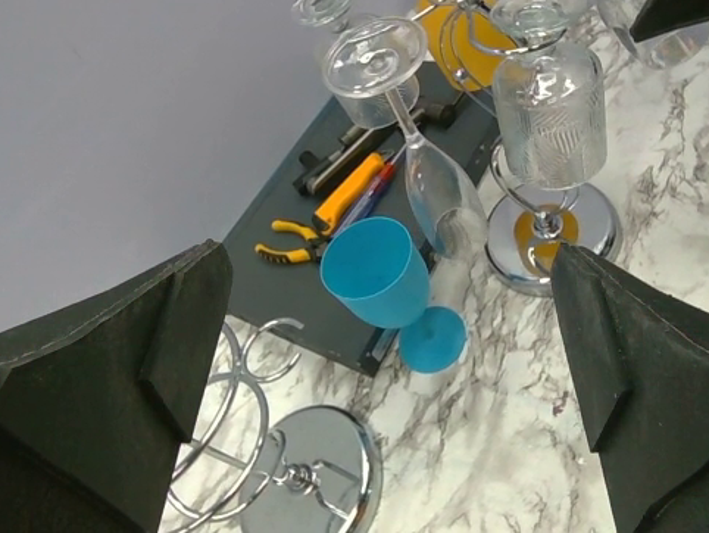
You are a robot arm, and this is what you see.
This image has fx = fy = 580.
The sideways correction needed to align the end effector with the blue cup is 33 mm left.
Projected onto the approach axis, the distance from the fingertips to the blue cup comes to 209 mm.
